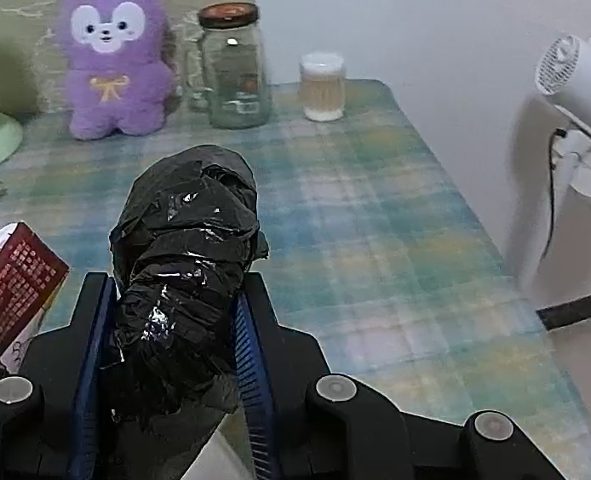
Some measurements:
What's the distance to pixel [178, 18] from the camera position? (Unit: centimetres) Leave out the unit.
63.9
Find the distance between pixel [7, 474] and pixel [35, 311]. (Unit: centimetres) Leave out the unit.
7.8
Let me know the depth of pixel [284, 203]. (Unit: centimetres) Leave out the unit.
50.5
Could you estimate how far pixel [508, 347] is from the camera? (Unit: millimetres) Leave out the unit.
362
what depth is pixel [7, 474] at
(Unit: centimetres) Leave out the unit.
6.2
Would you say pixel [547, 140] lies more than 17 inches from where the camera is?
yes
